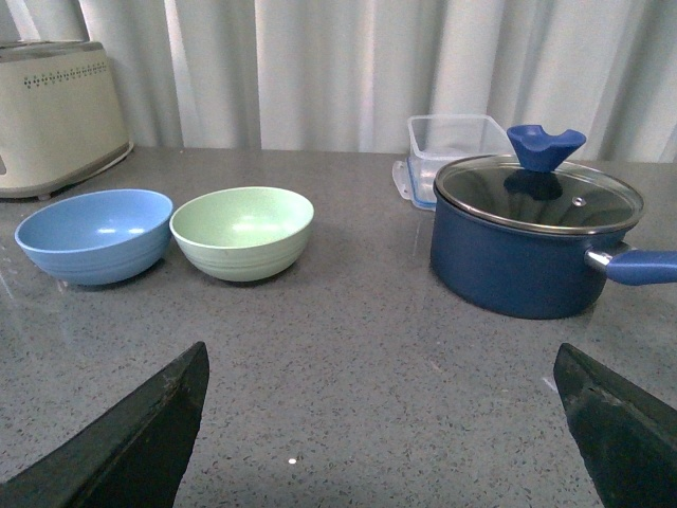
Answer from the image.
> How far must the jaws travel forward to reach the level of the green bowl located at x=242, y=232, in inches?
13.1in
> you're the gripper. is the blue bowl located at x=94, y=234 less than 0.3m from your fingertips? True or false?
False
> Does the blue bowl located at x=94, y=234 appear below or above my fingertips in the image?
Above
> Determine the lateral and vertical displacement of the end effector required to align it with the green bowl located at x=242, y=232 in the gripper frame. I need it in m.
Left: 0.113m / down: 0.134m
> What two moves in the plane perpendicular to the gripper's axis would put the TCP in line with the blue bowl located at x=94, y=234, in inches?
Left: 10.4in / down: 5.0in
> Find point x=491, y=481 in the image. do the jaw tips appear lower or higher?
Higher
